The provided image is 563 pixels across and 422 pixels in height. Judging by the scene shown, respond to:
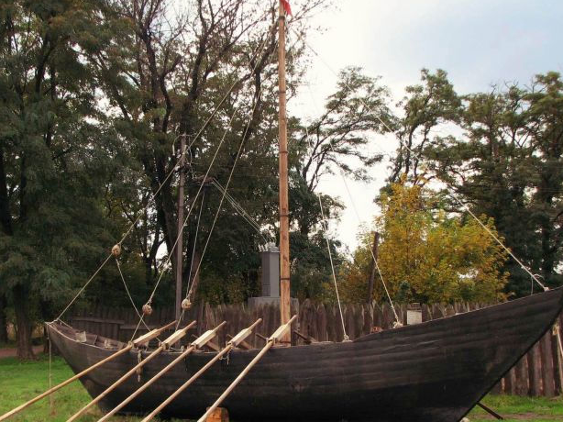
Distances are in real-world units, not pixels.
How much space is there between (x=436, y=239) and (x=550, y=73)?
52.2 feet

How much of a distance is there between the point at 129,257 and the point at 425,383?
29.5 m

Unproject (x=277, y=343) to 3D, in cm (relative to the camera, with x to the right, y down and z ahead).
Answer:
(-6, 191, 973)

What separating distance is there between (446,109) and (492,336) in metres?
29.9

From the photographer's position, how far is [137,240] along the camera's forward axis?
34.4 metres

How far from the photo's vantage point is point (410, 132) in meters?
37.0

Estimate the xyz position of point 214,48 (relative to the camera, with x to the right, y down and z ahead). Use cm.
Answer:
(-275, -665, 2784)

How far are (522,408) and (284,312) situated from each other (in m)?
4.16

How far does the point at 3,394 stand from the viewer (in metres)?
14.7

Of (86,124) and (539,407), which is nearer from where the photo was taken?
(539,407)

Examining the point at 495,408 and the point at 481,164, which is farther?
the point at 481,164

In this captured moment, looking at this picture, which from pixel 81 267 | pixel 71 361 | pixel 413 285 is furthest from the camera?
pixel 81 267

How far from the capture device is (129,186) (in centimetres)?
2373

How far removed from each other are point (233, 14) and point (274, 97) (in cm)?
379

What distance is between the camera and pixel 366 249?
25518 mm

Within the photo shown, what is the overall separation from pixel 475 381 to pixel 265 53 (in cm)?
2119

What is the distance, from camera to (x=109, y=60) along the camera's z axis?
2370 centimetres

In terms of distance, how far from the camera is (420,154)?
35.8 meters

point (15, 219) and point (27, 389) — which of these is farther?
point (15, 219)

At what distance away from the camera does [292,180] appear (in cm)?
3123

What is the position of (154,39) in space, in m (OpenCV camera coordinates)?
(-5.24, -7.05, 28.16)

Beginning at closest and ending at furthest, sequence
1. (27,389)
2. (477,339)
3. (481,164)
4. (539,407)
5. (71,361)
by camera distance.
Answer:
(477,339)
(539,407)
(71,361)
(27,389)
(481,164)

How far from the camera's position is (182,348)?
34.9ft
